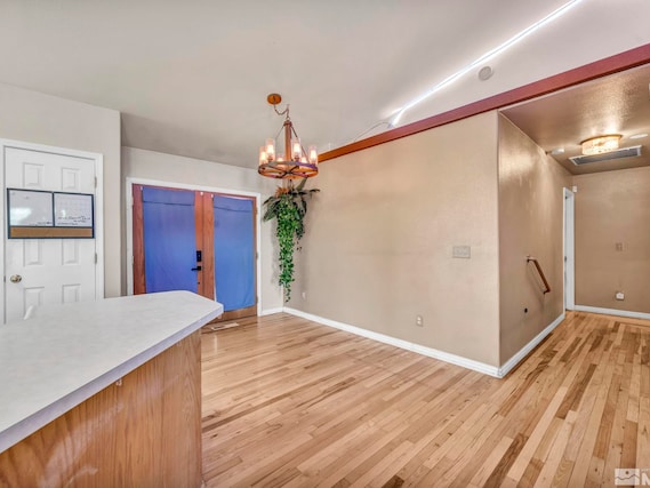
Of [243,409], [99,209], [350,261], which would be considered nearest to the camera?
[243,409]

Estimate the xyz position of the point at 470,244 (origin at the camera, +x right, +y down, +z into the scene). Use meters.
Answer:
(1.50, 0.00, 3.03)

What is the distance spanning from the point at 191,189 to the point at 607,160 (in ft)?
21.0

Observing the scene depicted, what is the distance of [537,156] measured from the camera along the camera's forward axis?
3796 mm

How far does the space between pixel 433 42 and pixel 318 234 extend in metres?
2.92

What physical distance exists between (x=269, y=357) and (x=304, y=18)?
3.34 m

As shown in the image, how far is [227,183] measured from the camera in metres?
4.96

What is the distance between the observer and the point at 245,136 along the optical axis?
3.96 m

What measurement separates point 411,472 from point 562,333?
149 inches

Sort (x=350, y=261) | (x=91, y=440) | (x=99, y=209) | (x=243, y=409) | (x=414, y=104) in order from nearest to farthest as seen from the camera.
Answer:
(x=91, y=440) < (x=243, y=409) < (x=99, y=209) < (x=414, y=104) < (x=350, y=261)

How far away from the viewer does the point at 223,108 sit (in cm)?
330

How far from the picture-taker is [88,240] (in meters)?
2.85

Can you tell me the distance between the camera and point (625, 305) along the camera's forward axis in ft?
16.3

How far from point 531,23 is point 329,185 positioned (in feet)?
9.31

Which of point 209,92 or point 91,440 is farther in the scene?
point 209,92

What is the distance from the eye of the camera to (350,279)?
429cm

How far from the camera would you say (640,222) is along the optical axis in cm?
484

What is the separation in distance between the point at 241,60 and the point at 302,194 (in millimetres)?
2507

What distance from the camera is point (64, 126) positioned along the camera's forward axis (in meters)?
2.73

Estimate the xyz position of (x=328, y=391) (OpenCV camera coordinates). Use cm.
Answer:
(3, 132, 259)

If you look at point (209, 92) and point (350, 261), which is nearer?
point (209, 92)

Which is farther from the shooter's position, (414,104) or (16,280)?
(414,104)

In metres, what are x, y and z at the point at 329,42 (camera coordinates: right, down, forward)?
(0.04, -1.81, 2.59)
